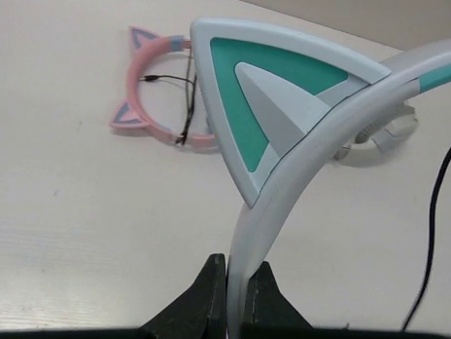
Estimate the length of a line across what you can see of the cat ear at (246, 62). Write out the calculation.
Actual size ~ 4.1 cm
Edge pixels: (204, 18), (310, 129)
Apparent size = sqrt((310 - 204)**2 + (129 - 18)**2) = 153 px
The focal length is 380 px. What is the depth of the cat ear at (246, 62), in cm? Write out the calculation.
Distance from the camera = focal length * actual size / apparent size = 380 * 4.1 / 153 = 10.2 cm
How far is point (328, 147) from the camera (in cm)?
10.9
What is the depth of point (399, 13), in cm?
73.2
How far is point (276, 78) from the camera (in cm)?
10.5
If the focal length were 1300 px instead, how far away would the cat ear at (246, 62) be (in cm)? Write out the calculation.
Distance from the camera = focal length * actual size / apparent size = 1300 * 4.1 / 153 = 34.8 cm
